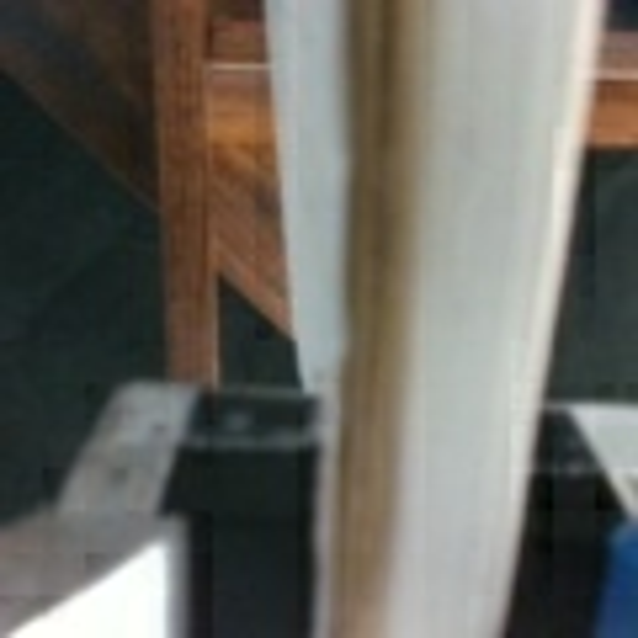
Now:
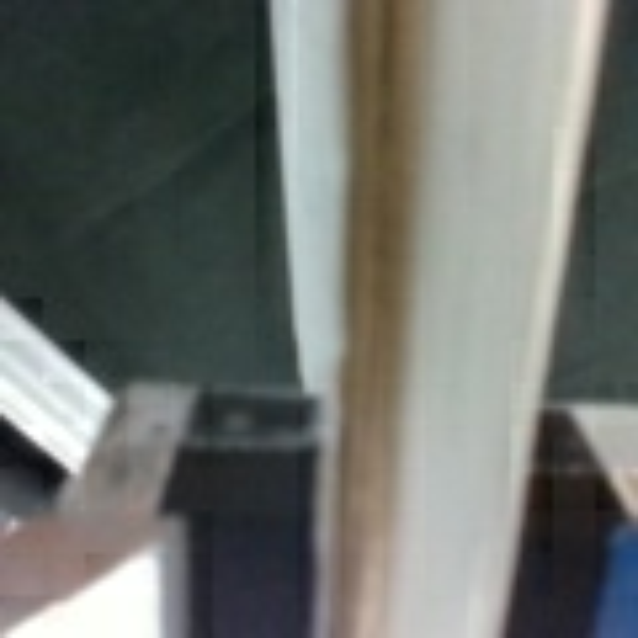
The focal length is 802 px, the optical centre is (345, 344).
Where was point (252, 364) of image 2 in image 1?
out of view
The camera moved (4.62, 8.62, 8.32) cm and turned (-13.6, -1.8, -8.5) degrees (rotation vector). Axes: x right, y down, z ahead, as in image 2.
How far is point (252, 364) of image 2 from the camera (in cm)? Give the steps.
Same point in image 1: out of view, so can't triangulate
Depth ≈ 76.3 cm
